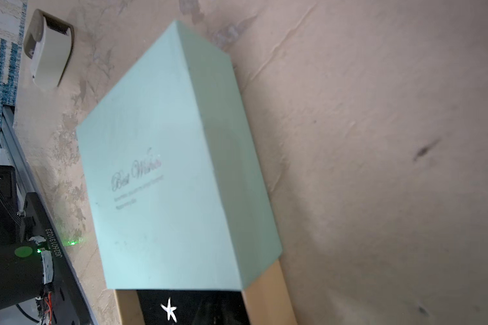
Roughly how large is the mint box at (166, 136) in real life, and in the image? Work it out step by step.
Real span ≈ 9.1 cm
Edges: (148, 49), (198, 289)
Span in pixels = √((198 − 148)² + (289 − 49)²) = 245 px
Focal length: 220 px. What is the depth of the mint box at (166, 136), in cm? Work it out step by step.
Distance = focal length × real span / span in pixels = 220 × 9.1 / 245 = 8.2 cm
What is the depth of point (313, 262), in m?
0.09
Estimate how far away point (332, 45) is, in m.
0.08
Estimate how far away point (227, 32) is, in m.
0.11
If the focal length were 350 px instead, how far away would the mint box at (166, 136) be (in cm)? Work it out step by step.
Distance = focal length × real span / span in pixels = 350 × 9.1 / 245 = 13.0 cm
